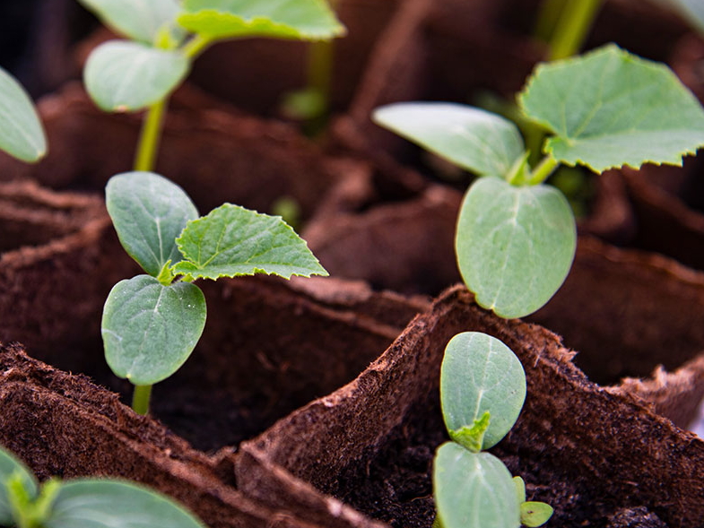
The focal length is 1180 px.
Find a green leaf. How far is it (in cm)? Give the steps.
Position in the image: (243, 246)
Edge pixels: (177, 241), (317, 259)
Size in pixels = sqrt((317 - 177)^2 + (259 - 241)^2) = 141 px
Actual size ≈ 3.9 cm
Depth = focal length * actual size / size in pixels = 1180 * 3.9 / 141 = 32.6 cm
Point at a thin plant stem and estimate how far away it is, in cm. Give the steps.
Position in the image: (150, 136)
Edge pixels: (142, 169), (164, 98)
Size in pixels = sqrt((164 - 142)^2 + (169 - 98)^2) = 74 px
Actual size ≈ 2.8 cm
Depth = focal length * actual size / size in pixels = 1180 * 2.8 / 74 = 44.6 cm
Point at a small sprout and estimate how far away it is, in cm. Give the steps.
Position in the image: (172, 267)
Edge pixels: (108, 362), (237, 206)
Size in pixels = sqrt((237 - 108)^2 + (362 - 206)^2) = 202 px
Actual size ≈ 5.6 cm
Depth = focal length * actual size / size in pixels = 1180 * 5.6 / 202 = 32.7 cm
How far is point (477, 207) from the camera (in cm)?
35.8
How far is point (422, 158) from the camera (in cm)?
57.9
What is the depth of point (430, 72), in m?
0.59
